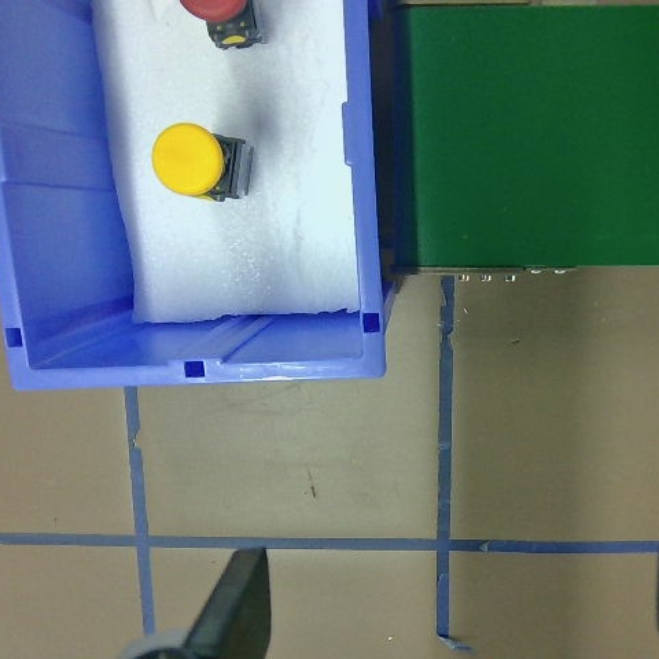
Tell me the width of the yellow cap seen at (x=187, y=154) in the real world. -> Somewhere near 3.8 cm.
